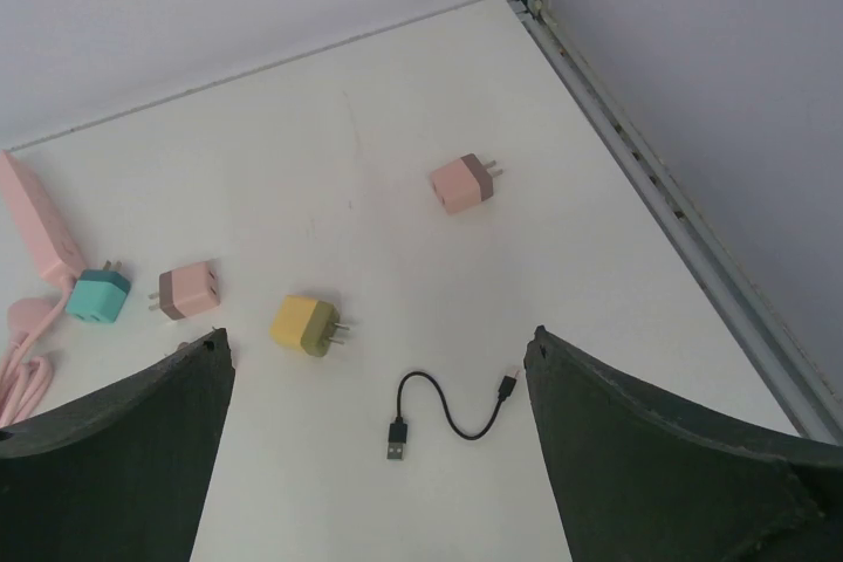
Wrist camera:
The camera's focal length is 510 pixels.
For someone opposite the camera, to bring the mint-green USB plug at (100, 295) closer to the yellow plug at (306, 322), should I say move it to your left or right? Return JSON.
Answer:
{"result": "left"}
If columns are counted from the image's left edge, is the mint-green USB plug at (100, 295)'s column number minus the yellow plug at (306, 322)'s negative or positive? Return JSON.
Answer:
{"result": "negative"}
